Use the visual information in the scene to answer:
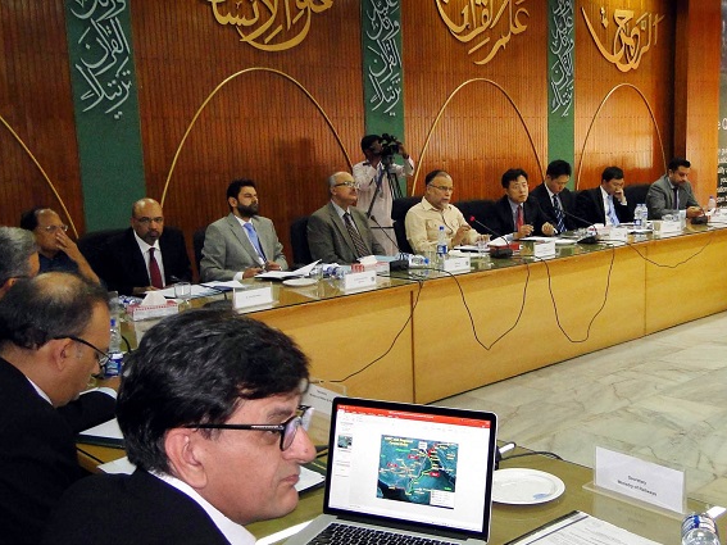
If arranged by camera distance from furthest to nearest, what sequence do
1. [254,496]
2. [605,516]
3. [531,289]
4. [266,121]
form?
[266,121] > [531,289] > [605,516] > [254,496]

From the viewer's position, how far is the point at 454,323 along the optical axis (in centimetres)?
408

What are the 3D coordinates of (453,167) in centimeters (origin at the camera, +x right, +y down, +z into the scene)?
(81, -95, 689)

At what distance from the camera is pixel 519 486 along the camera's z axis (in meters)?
1.59

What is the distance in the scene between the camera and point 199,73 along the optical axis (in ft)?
17.6

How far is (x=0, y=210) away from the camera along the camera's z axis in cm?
474

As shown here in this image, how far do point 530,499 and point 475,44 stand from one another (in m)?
6.02

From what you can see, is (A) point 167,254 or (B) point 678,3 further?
(B) point 678,3

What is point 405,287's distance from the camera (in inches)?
150

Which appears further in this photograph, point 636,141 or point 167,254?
point 636,141

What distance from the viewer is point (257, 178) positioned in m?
5.72

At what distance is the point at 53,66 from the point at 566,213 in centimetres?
363

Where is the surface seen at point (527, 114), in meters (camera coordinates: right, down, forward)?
(1.61, -1.55, 7.42)

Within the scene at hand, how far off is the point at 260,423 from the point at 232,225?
3.60m

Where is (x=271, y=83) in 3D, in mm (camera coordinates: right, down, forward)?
(-675, -1388, 5699)

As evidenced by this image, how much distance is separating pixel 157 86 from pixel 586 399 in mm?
3400

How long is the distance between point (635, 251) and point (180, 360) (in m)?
4.46

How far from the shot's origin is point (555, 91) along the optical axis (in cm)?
763

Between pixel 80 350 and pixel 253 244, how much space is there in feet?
9.48

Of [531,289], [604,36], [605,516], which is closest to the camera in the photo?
[605,516]

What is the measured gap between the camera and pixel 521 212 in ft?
18.1

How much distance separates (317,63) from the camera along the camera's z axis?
19.4 ft

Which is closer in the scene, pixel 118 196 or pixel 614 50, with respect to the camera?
pixel 118 196
